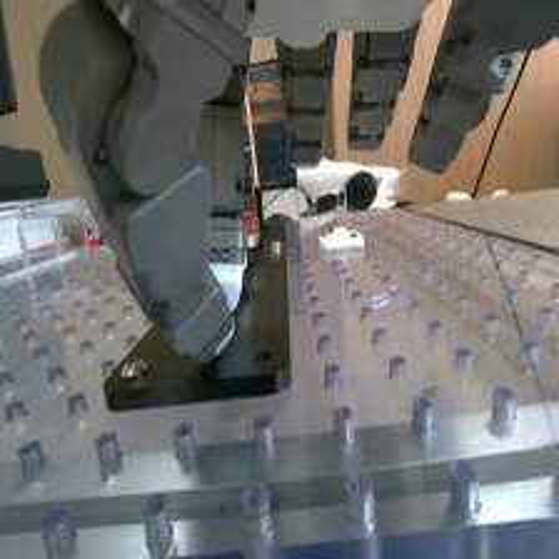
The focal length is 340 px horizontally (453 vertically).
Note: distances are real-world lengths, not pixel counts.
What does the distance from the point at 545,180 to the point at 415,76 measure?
1289 mm

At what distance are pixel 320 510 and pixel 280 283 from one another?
5.33 inches

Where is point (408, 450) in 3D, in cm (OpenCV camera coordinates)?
(3.4, 3.5, 9.1)

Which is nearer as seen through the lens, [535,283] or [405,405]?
[405,405]

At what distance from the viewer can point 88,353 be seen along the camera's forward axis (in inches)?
6.78

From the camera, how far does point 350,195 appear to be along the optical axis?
3.651ft

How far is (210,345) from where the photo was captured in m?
0.118

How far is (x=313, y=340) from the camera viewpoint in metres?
0.154

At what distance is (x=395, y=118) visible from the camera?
8.408 ft

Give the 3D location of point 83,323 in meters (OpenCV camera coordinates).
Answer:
(-0.125, 0.021, 0.213)

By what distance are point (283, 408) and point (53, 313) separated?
20.6cm

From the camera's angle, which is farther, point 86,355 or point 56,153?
point 56,153

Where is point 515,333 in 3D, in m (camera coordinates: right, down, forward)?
(0.095, 0.017, 0.138)

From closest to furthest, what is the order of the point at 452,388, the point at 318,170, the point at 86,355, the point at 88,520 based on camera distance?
1. the point at 88,520
2. the point at 452,388
3. the point at 86,355
4. the point at 318,170

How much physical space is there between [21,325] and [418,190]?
2.779 meters

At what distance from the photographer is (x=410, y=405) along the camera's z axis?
0.352 feet

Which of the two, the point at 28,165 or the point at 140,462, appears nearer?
the point at 140,462

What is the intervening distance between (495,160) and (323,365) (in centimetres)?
316.2

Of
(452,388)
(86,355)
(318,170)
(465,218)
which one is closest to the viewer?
(452,388)

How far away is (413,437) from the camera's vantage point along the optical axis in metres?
0.095

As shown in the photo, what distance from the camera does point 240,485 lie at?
8.8 centimetres

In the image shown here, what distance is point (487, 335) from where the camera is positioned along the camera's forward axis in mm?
140

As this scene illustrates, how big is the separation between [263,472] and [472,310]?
123mm
